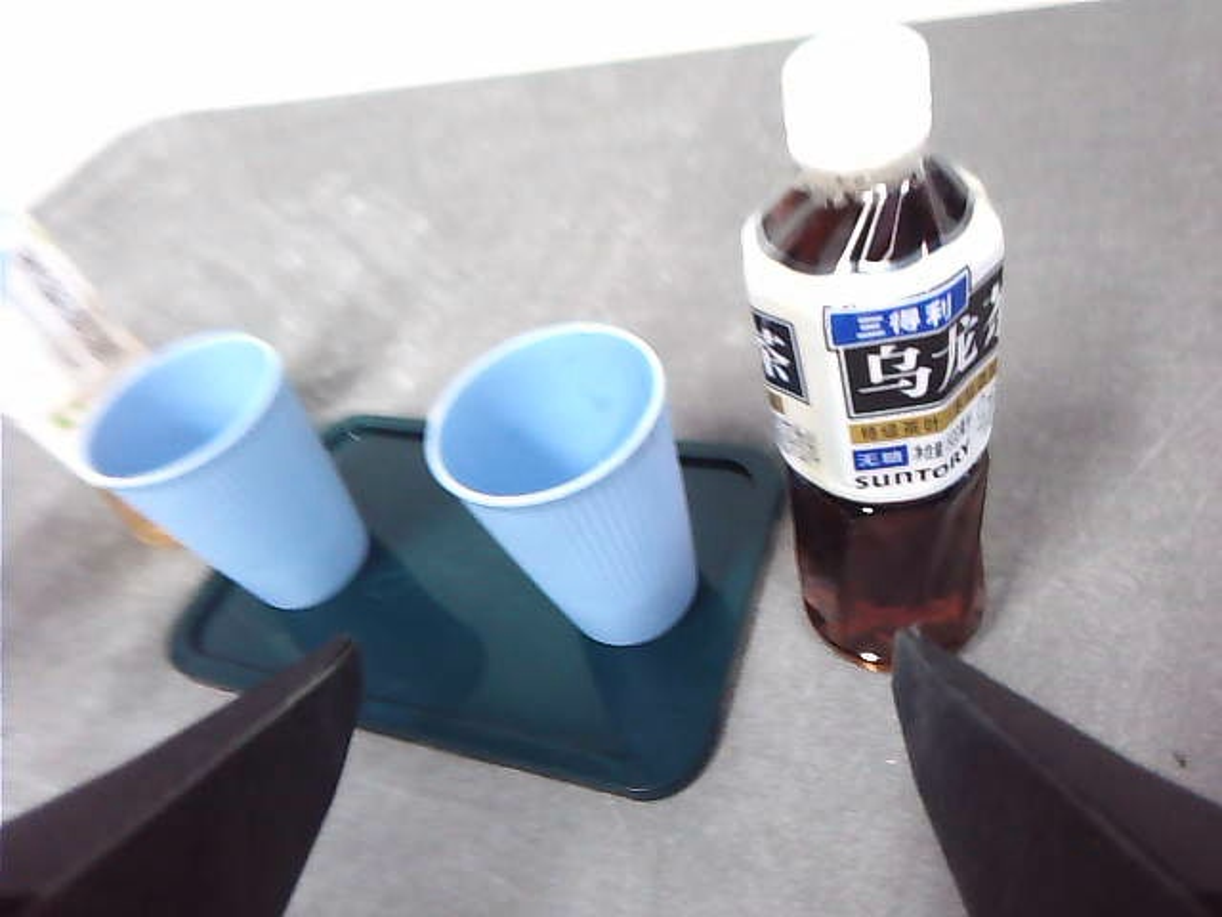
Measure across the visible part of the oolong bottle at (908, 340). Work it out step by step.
Physical size ≈ 5.8 cm
Edge pixels: (763, 367), (1002, 323)
Size in pixels = √((1002 − 763)² + (367 − 323)²) = 243 px
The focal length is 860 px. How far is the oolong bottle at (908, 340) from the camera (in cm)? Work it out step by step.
Depth = focal length × physical size ÷ size in pixels = 860 × 5.8 ÷ 243 = 20.5 cm
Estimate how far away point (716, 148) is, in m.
0.579
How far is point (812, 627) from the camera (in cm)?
32.7
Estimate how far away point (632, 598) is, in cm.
31.0
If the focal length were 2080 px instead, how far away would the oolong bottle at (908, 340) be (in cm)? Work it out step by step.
Depth = focal length × physical size ÷ size in pixels = 2080 × 5.8 ÷ 243 = 49.6 cm
